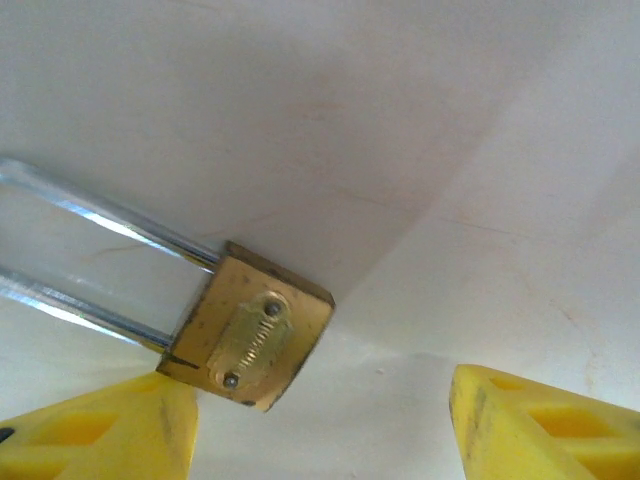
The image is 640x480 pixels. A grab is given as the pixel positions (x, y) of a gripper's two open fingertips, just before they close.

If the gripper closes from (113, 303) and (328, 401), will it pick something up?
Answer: Yes

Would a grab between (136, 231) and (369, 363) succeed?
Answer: Yes

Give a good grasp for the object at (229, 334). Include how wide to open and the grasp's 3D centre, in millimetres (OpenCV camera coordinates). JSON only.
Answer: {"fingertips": [[138, 279], [343, 370]], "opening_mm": 51, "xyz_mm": [-16, 20, 87]}

